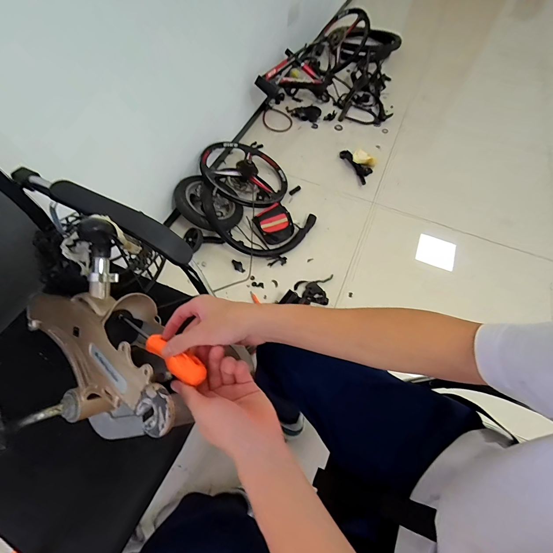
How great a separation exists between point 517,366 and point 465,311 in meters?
1.534

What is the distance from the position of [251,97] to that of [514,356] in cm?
157.1

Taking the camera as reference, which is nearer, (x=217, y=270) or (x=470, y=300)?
(x=217, y=270)

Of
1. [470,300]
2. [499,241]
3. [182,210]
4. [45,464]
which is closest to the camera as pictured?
[45,464]

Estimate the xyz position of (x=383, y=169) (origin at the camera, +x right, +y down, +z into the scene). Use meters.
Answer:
(0.558, -0.558, 1.577)

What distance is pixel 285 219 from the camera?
1.291 m

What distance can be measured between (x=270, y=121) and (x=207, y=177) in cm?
65.2

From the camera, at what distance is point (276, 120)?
5.579 feet

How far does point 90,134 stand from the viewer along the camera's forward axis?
127.7 cm

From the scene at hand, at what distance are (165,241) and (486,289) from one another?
5.193 feet

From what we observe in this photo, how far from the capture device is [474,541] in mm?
304

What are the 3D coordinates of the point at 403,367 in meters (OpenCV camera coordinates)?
(0.145, 0.104, 0.342)

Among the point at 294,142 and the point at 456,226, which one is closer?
the point at 456,226

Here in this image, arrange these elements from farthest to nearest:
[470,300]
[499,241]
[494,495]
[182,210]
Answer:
[470,300], [499,241], [182,210], [494,495]

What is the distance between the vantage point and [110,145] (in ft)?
4.482

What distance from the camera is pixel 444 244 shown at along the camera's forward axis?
1.421 metres

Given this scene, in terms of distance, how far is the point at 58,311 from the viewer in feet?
1.728

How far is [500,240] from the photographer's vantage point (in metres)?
1.321

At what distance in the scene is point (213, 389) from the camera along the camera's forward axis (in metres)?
0.363

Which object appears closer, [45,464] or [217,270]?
[45,464]

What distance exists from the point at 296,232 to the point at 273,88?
765 millimetres

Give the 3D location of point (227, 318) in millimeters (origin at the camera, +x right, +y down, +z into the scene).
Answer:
(-55, 47, 339)

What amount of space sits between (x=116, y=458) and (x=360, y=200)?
1357mm
